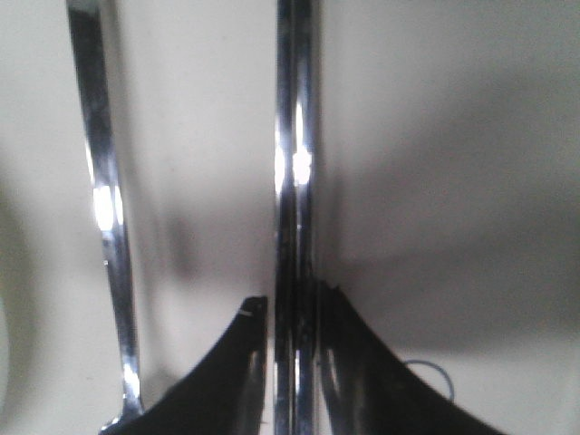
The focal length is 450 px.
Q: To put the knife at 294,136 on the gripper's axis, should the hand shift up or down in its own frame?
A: up
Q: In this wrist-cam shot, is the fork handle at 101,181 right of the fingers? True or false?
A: false
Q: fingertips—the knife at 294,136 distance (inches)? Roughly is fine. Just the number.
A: 2
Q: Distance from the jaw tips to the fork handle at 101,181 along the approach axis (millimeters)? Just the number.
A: 15
